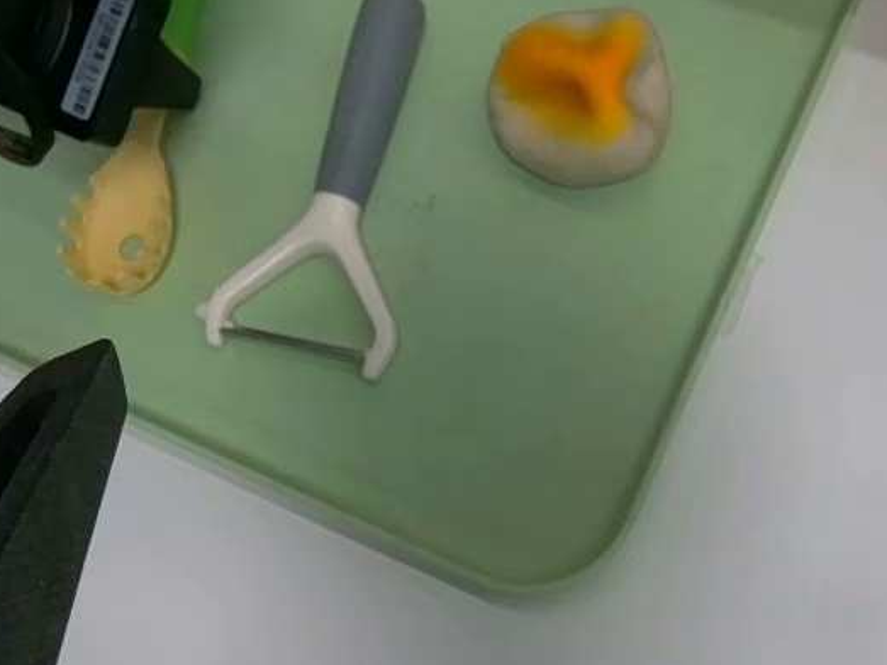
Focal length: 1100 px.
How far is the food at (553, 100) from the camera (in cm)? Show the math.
Real span ≈ 5.8 cm
Edge pixels: (491, 105), (670, 93)
Apparent span = √((670 − 491)² + (105 − 93)²) = 179 px
Distance from the camera = focal length × real span ÷ apparent span = 1100 × 5.8 ÷ 179 = 35.6 cm
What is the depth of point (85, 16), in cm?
32.2
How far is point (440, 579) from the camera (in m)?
0.347
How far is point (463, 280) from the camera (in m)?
0.374
